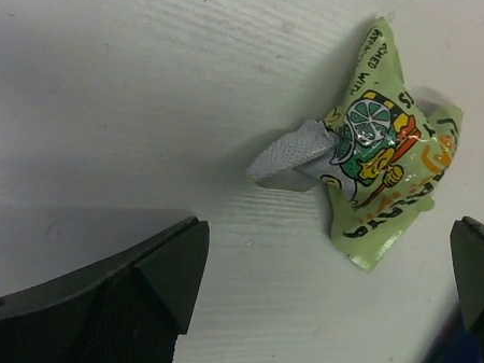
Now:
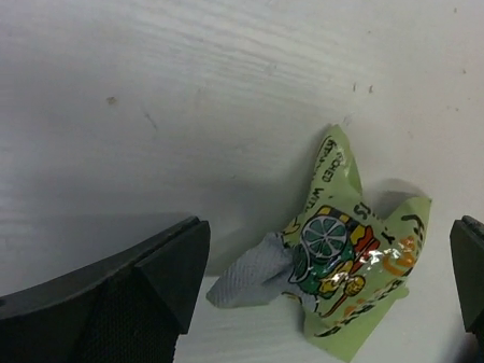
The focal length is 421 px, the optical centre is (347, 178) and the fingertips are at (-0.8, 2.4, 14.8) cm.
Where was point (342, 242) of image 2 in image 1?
[386, 128]
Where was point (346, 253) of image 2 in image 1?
[389, 140]
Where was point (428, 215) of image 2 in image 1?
[460, 126]
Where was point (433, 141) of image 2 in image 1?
[469, 54]
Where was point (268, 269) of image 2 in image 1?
[309, 151]
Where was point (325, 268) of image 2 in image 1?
[368, 152]
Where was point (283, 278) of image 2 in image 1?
[323, 161]
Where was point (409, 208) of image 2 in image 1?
[445, 113]
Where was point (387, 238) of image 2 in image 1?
[428, 130]
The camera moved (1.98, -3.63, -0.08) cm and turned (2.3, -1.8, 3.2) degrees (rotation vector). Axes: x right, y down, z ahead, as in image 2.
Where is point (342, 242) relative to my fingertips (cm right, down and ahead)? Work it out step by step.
Same point in image 1: (386, 128)
Lens distortion: small
Corrected for the turn = (386, 128) rotated by (-2.3, 1.8, -3.2) degrees = (397, 142)
Disparity in y = 142 - 242 = -100 px
Pixels from centre = 142 - 178 = -36 px
Depth = (focal length · move down - pixels from centre · move ahead) / disparity = (421 · (-3.63) - (-36) · (-0.08)) / (-100) = (-1528.23 - 2.88) / (-100) = -1531.11 / (-100) = 15.3 cm
Right of the camera = (x - centre x) · depth / focal length = (342 - 347) · 15.3 / 421 = -0.2 cm
Down from the camera = (y - centre y) · depth / focal length = (242 - 178) · 15.3 / 421 = 2.3 cm
Offset = (right, down, depth) - fingertips = (-0.2, 2.3, 15.3) - (-0.8, 2.4, 14.8) = (0.6, -0.1, 0.5) cm
Between the fingers? yes
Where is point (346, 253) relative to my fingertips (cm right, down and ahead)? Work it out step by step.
Same point in image 1: (389, 140)
Lens distortion: small
Corrected for the turn = (389, 140) rotated by (-2.3, 1.8, -3.2) degrees = (401, 154)
Disparity in y = 154 - 253 = -99 px
Pixels from centre = 154 - 178 = -24 px
Depth = (focal length · move down - pixels from centre · move ahead) / disparity = (421 · (-3.63) - (-24) · (-0.08)) / (-99) = (-1528.23 - 1.92) / (-99) = -1530.15 / (-99) = 15.5 cm
Right of the camera = (x - centre x) · depth / focal length = (346 - 347) · 15.5 / 421 = 0.0 cm
Down from the camera = (y - centre y) · depth / focal length = (253 - 178) · 15.5 / 421 = 2.8 cm
Offset = (right, down, depth) - fingertips = (0.0, 2.8, 15.5) - (-0.8, 2.4, 14.8) = (0.8, 0.4, 0.7) cm
Between the fingers? yes
